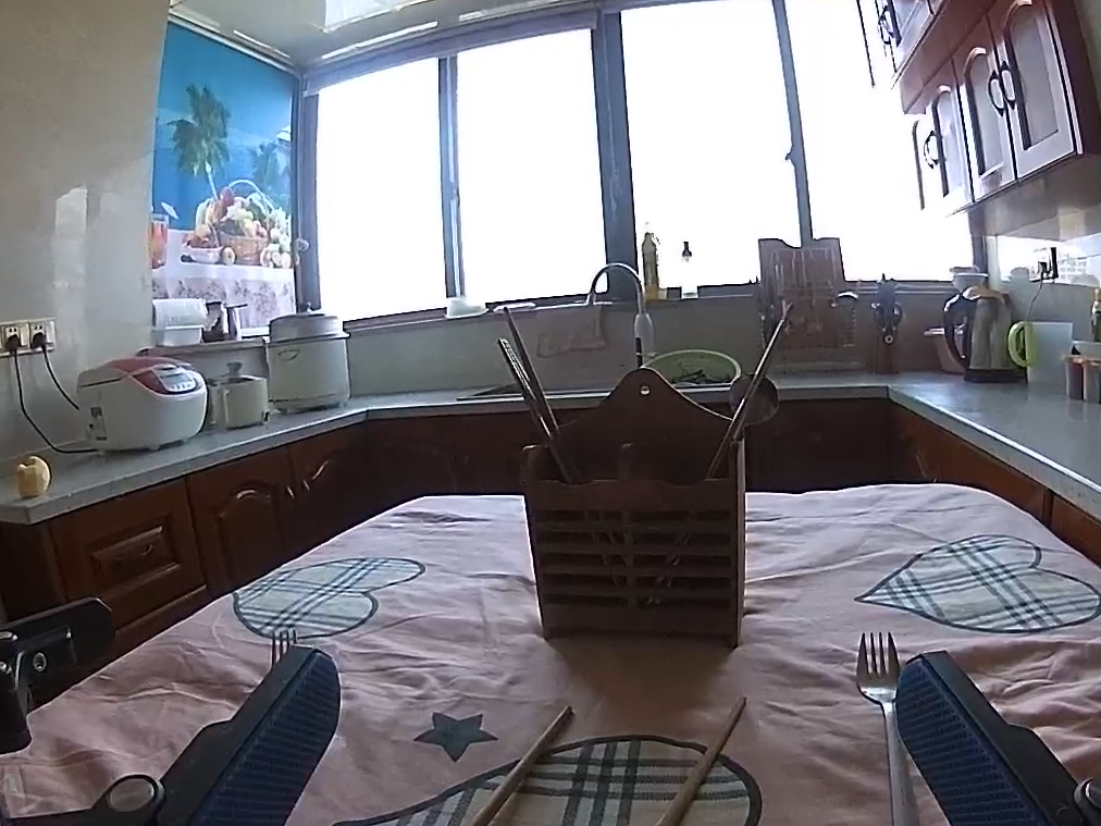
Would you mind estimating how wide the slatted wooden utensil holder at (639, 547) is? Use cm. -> 14.8 centimeters wide.
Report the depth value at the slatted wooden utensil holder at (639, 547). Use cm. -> The camera is 44.5 centimeters from the slatted wooden utensil holder at (639, 547).
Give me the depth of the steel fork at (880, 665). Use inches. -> 14.8 inches, roughly.
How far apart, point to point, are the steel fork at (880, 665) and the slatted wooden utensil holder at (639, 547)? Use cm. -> Straight line: 17.7 centimeters.
